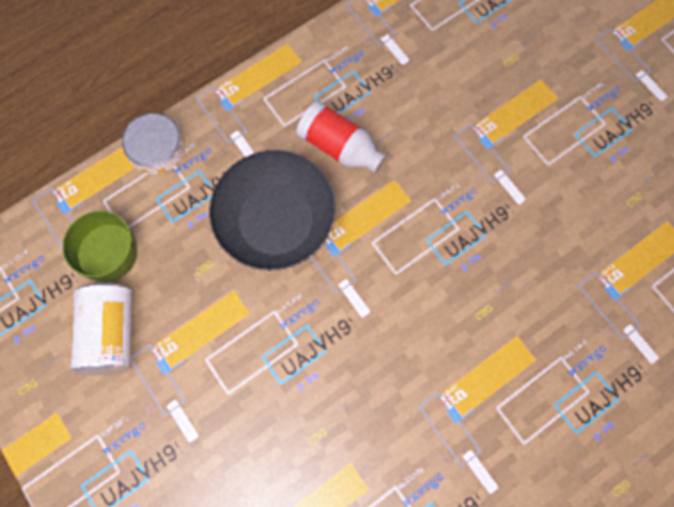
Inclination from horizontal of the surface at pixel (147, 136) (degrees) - 0°
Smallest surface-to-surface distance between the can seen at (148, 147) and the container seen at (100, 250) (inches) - 3.2 inches
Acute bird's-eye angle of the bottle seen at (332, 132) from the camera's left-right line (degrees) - 35°
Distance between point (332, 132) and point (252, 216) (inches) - 6.5 inches
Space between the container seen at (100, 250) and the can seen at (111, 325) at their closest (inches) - 0.5 inches
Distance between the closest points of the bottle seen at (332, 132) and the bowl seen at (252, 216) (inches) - 1.2 inches
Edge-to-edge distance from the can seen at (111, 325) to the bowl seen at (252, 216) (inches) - 5.1 inches
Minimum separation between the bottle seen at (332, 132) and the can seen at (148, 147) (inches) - 6.5 inches
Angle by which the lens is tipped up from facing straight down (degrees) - 15°
